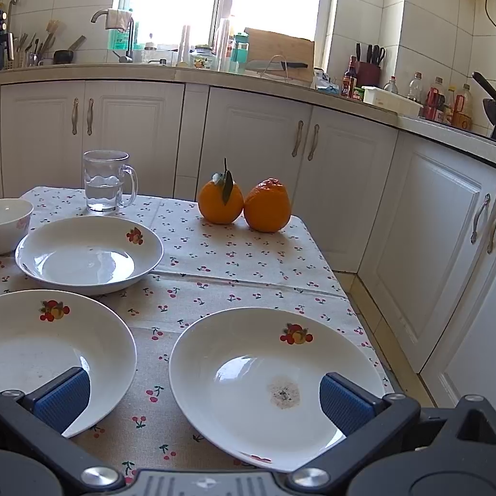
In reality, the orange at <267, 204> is 7.8 cm wide.
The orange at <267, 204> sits 57.2 cm from the camera.
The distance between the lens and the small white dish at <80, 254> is 45.1 cm.
